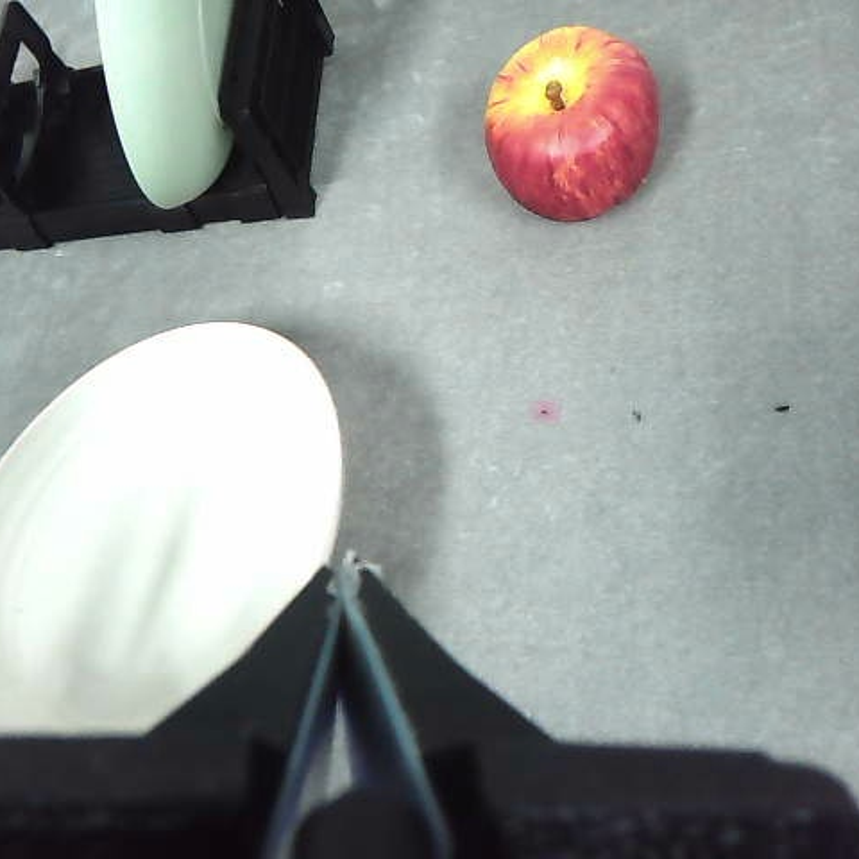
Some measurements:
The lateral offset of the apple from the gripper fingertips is 0.087 m right.
